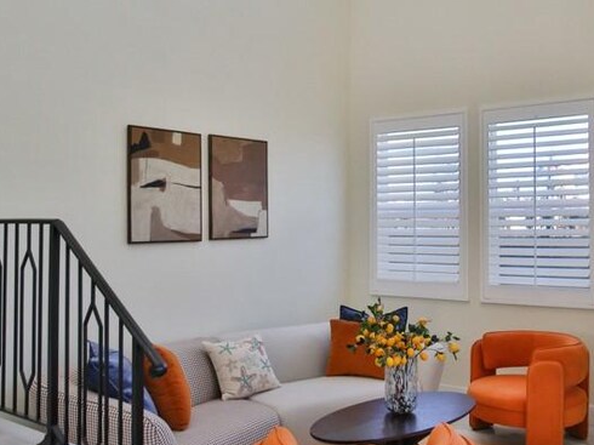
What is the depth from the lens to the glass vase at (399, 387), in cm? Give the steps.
Opposite edges: (408, 360), (408, 415)
True size across the line of sight ≈ 29.6 cm
Size in pixels = 415 − 360 = 55 px
Focal length ≈ 770 px
Distance from the camera = focal length × true size ÷ size in pixels = 770 × 29.6 ÷ 55 = 414.4 cm
